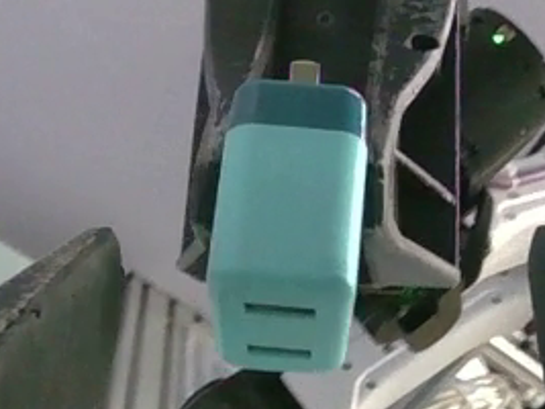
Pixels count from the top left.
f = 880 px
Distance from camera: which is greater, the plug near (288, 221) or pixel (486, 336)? Pixel (486, 336)
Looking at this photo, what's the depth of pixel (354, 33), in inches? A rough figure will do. 11 inches
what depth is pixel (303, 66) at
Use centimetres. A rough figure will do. 26 centimetres
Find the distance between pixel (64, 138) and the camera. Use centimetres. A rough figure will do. 78 centimetres
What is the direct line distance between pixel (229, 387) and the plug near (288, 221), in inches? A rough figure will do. 15 inches
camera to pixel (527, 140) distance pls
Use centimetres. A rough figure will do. 35 centimetres
